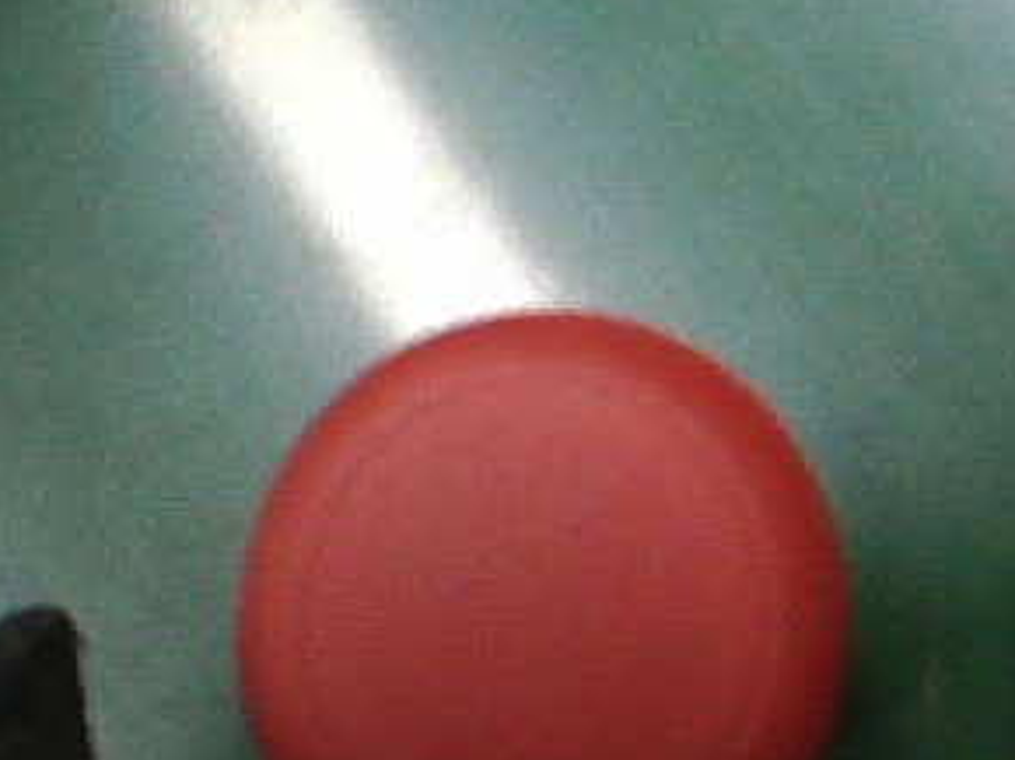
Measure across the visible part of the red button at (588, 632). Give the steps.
True size ≈ 4.2 cm
Edge pixels: (239, 632), (845, 632)
Apparent size = 845 - 239 = 606 px
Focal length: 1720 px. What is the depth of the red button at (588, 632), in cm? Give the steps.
Depth = focal length * true size / apparent size = 1720 * 4.2 / 606 = 11.9 cm
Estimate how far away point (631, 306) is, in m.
0.18
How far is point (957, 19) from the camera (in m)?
0.19
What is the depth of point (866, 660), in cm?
17.5
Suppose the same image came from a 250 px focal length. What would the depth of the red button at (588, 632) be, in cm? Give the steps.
Depth = focal length * true size / apparent size = 250 * 4.2 / 606 = 1.7 cm
